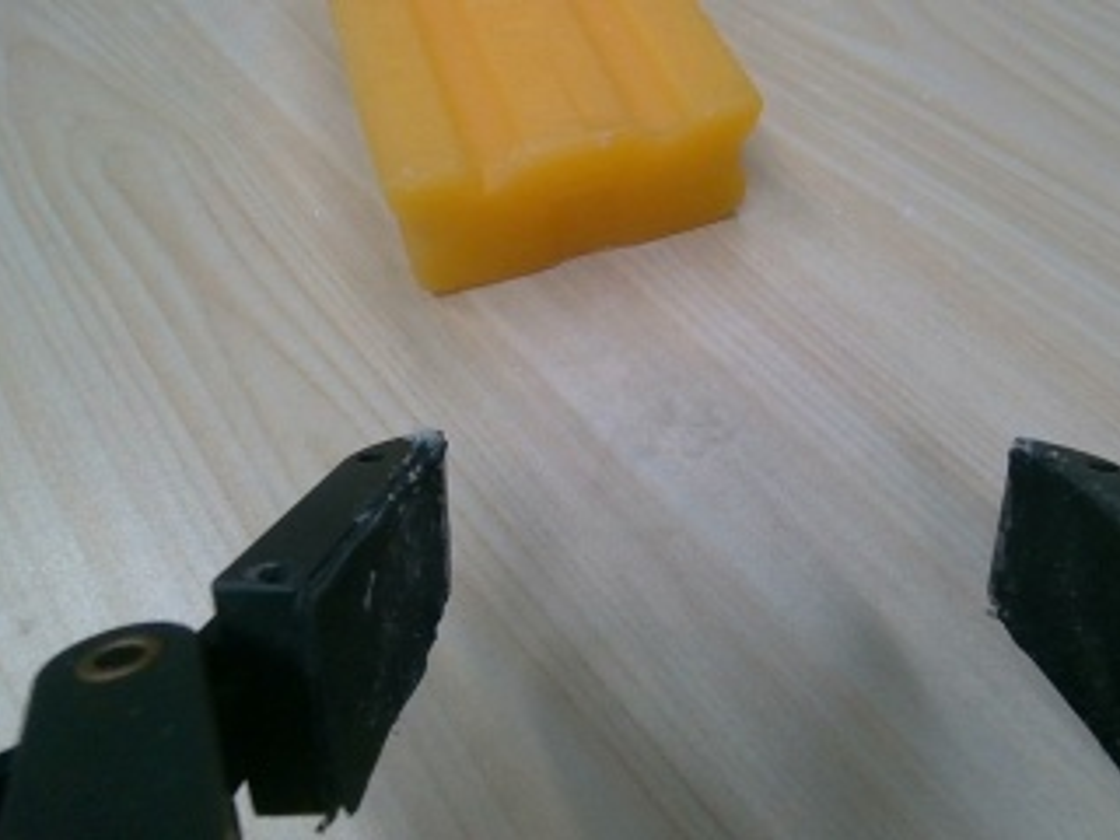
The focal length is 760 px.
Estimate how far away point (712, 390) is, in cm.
14.3
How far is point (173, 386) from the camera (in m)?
0.14
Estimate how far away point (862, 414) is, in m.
0.14
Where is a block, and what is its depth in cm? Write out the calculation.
Location: (544, 120)
Endpoints: (371, 153), (729, 56)
Size in the image = √((729 - 371)² + (153 - 56)²) = 371 px
True size ≈ 7.0 cm
Distance = focal length × true size / size in the image = 760 × 7.0 / 371 = 14.3 cm
